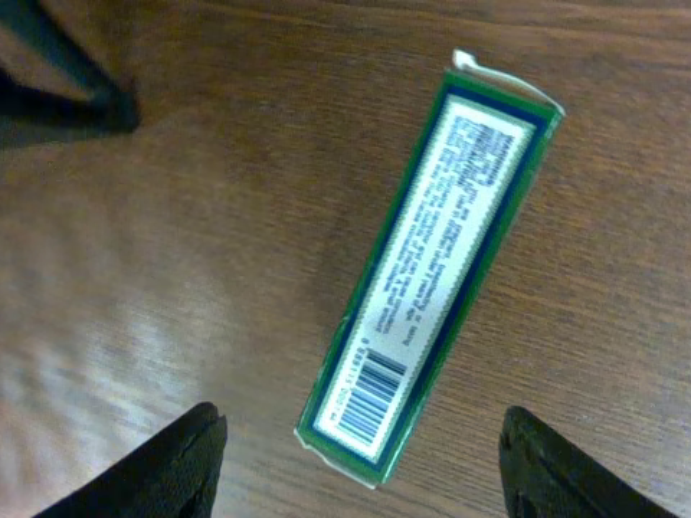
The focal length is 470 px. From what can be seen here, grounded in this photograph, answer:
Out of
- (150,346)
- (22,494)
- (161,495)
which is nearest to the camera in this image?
(161,495)

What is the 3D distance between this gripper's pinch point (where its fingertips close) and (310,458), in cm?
7.1

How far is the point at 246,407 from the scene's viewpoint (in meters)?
0.16

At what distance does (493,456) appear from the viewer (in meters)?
0.13

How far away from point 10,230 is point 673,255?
23.7 centimetres

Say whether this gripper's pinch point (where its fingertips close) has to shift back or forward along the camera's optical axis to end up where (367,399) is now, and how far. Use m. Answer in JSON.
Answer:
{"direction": "forward", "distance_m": 0.018}

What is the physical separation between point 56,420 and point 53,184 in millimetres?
100

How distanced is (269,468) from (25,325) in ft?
0.41

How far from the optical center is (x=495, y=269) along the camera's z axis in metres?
0.13

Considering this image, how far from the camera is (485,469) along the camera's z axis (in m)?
0.13

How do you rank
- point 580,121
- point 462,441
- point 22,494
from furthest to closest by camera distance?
1. point 22,494
2. point 462,441
3. point 580,121

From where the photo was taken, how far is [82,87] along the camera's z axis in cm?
14.8

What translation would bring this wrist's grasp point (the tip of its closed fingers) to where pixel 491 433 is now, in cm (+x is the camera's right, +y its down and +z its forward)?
(3.9, 1.6, 3.8)

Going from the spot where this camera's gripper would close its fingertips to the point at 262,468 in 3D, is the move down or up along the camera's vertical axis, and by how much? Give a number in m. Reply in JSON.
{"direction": "down", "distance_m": 0.039}

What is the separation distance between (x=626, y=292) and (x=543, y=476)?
64mm

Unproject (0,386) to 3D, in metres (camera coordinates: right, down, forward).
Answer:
(-0.154, 0.057, 0.212)

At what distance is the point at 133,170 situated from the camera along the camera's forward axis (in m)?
0.17

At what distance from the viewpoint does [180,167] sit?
0.16 m

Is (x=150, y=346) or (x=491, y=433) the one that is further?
(x=150, y=346)

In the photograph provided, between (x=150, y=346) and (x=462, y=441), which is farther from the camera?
(x=150, y=346)

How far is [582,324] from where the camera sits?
0.395ft

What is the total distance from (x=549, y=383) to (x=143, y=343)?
5.57 inches

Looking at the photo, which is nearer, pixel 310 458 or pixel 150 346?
pixel 310 458

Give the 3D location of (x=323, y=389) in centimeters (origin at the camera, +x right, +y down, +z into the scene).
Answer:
(-0.5, 3.3, 11.8)

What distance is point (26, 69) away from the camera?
184 millimetres

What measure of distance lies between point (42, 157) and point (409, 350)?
0.548 ft

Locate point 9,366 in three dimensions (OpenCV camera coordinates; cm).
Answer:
(-14.8, 4.7, 20.8)
